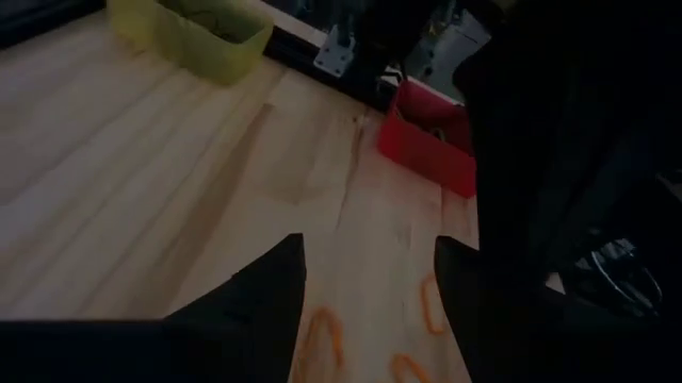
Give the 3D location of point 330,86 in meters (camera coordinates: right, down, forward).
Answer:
(-0.020, -0.174, 0.555)

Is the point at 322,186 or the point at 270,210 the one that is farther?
the point at 322,186

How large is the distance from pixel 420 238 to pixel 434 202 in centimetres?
7.8

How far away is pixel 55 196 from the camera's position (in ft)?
0.908

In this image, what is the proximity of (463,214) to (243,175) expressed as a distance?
0.986 ft

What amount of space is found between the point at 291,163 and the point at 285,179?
2.9cm

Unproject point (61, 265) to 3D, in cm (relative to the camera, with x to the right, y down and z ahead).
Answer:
(-20.5, 5.1, 24.8)

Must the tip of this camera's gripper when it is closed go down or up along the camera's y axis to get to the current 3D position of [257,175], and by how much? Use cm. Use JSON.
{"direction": "up", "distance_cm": 4.1}

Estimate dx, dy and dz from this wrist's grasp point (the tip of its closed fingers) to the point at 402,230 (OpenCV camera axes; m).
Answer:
(0.060, 0.023, 0.303)

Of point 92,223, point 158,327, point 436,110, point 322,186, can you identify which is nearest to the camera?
point 158,327

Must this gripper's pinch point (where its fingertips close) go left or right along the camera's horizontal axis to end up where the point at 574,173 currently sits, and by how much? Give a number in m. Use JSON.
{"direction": "right", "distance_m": 0.051}

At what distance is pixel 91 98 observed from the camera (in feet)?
1.154

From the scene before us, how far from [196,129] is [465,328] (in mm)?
370

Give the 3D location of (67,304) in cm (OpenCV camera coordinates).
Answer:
(-18.9, 7.6, 23.4)

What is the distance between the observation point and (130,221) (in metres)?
0.288

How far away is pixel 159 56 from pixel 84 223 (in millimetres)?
259

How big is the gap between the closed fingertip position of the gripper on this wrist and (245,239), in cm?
23.5

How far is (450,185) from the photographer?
503mm

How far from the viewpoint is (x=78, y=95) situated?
1.143 ft

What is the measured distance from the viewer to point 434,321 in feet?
1.138

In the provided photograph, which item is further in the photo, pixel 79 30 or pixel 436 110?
pixel 436 110

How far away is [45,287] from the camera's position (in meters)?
0.236

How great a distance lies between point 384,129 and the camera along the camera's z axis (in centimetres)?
48.0

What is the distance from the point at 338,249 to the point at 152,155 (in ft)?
0.678

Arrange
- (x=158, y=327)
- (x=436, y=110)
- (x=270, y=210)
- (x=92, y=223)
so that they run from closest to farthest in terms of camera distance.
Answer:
(x=158, y=327)
(x=92, y=223)
(x=270, y=210)
(x=436, y=110)

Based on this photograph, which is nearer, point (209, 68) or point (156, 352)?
point (156, 352)

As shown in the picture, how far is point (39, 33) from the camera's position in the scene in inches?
14.96
